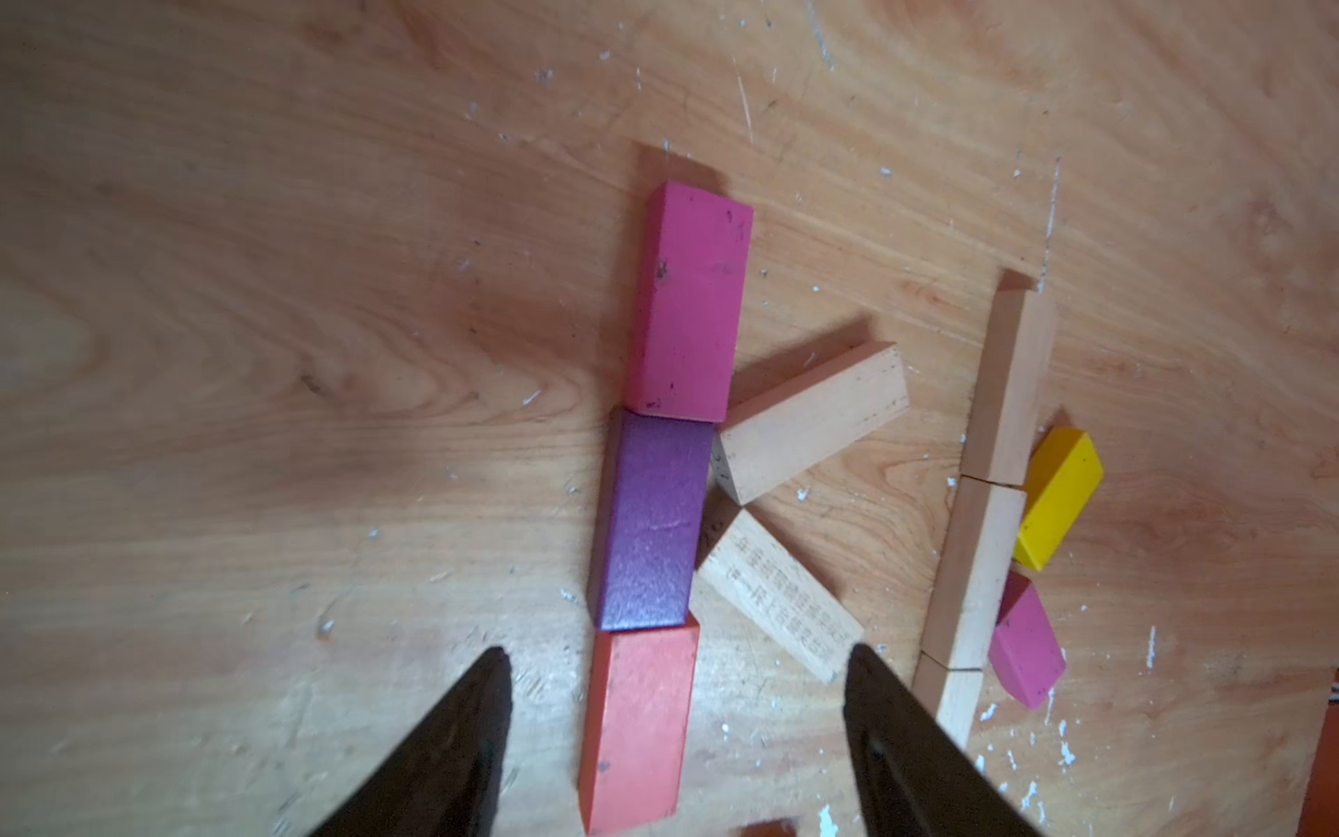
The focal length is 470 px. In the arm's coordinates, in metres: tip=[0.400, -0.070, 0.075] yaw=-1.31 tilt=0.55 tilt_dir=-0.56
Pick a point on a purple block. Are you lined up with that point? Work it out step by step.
Purple block: pixel (653, 522)
Going straight down, the gripper lands at: (616, 577)
Error right in the picture ≈ 0.011 m
Error up in the picture ≈ 0.014 m
Picture right, in the arm's axes = (cos(yaw), sin(yaw)) = (cos(-1.31), sin(-1.31)) = (0.258, -0.966)
Picture up, in the arm's axes = (-sin(yaw), cos(yaw)) = (0.966, 0.258)
Move = error right × picture right + error up × picture up = 0.011 × (0.258, -0.966) + 0.014 × (0.966, 0.258) = (0.016, -0.007) m
New position = tip + move = (0.400, -0.070) + (0.016, -0.007) = (0.416, -0.077) m
Distance to move = √(0.016² + (-0.007)²) = 0.017 m
Lined up (within 0.02 m)? 0.017 < 0.02, so yes
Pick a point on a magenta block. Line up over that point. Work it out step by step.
Magenta block: pixel (688, 305)
Going straight down, the gripper lands at: (616, 577)
Error right in the picture ≈ 0.022 m
Error up in the picture ≈ 0.073 m
Picture right, in the arm's axes = (cos(yaw), sin(yaw)) = (cos(-1.31), sin(-1.31)) = (0.258, -0.966)
Picture up, in the arm's axes = (-sin(yaw), cos(yaw)) = (0.966, 0.258)
Move = error right × picture right + error up × picture up = 0.022 × (0.258, -0.966) + 0.073 × (0.966, 0.258) = (0.076, -0.002) m
New position = tip + move = (0.400, -0.070) + (0.076, -0.002) = (0.476, -0.072) m
Distance to move = √(0.076² + (-0.002)²) = 0.076 m
Already lined up (within 0.02 m)? 0.076 ≥ 0.02, so no
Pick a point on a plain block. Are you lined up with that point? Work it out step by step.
Plain block: pixel (812, 423)
Going straight down, the gripper lands at: (616, 577)
Error right in the picture ≈ 0.067 m
Error up in the picture ≈ 0.038 m
Picture right, in the arm's axes = (cos(yaw), sin(yaw)) = (cos(-1.31), sin(-1.31)) = (0.258, -0.966)
Picture up, in the arm's axes = (-sin(yaw), cos(yaw)) = (0.966, 0.258)
Move = error right × picture right + error up × picture up = 0.067 × (0.258, -0.966) + 0.038 × (0.966, 0.258) = (0.054, -0.055) m
New position = tip + move = (0.400, -0.070) + (0.054, -0.055) = (0.454, -0.125) m
Distance to move = √(0.054² + (-0.055)²) = 0.077 m
Lined up (within 0.02 m)? 0.077 ≥ 0.02, so no
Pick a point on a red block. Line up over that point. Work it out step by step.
Red block: pixel (639, 725)
Going straight down, the gripper lands at: (616, 577)
Error right in the picture ≈ 0.006 m
Error up in the picture ≈ -0.046 m
Picture right, in the arm's axes = (cos(yaw), sin(yaw)) = (cos(-1.31), sin(-1.31)) = (0.258, -0.966)
Picture up, in the arm's axes = (-sin(yaw), cos(yaw)) = (0.966, 0.258)
Move = error right × picture right + error up × picture up = 0.006 × (0.258, -0.966) + (-0.046) × (0.966, 0.258) = (-0.043, -0.018) m
New position = tip + move = (0.400, -0.070) + (-0.043, -0.018) = (0.357, -0.088) m
Distance to move = √((-0.043)² + (-0.018)²) = 0.047 m
Already lined up (within 0.02 m)? 0.047 ≥ 0.02, so no
